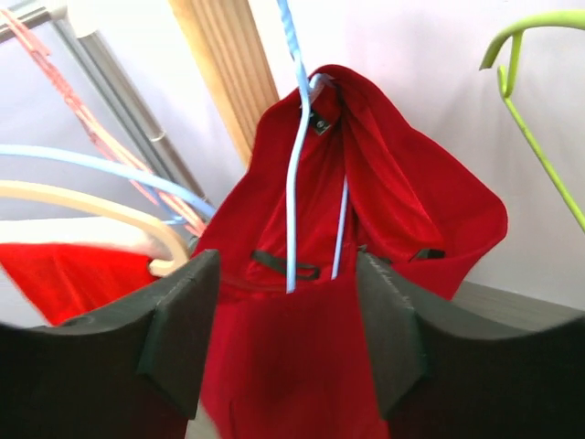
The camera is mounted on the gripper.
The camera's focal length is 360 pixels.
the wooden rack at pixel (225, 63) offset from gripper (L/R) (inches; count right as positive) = -1.5
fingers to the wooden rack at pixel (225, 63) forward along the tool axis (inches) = 4.9
